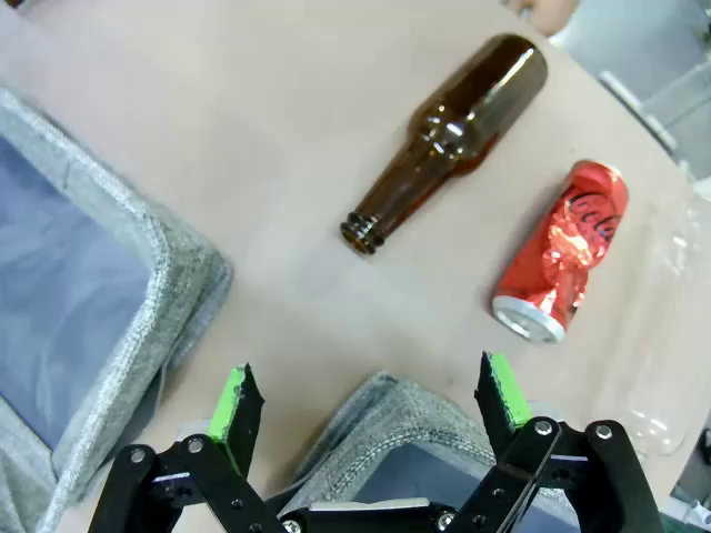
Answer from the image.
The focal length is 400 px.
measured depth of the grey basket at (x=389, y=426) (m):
0.16
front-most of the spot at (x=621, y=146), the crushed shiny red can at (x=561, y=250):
crushed shiny red can at (x=561, y=250)
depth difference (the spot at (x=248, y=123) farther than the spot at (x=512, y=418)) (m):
0.15
